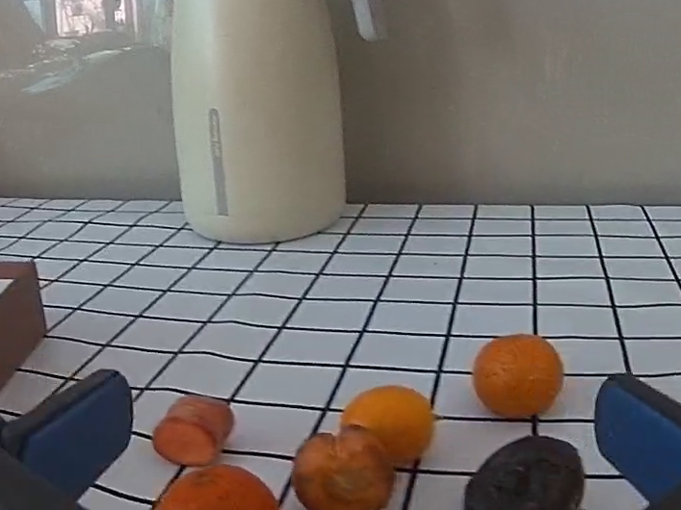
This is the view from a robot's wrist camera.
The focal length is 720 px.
**Question:** If a person has spotted the jug, is looking rightward in the picture the right advice for finding the orange fruit @ (519, 373)?
**Answer:** yes

**Question:** Which way would a fan aimed from the jug at the orange fruit @ (519, 373) push the air, right or left as seen by the camera?
**Answer:** right

**Question:** A robot must accept the correct claim about distance to the camera. Which does it accept: the jug is nearer or the orange fruit @ (519, 373) is nearer?
**Answer:** the orange fruit is nearer

**Question:** To focus on the jug instead of the orange fruit @ (519, 373), should a photographer set the lens farther or nearer?
**Answer:** farther

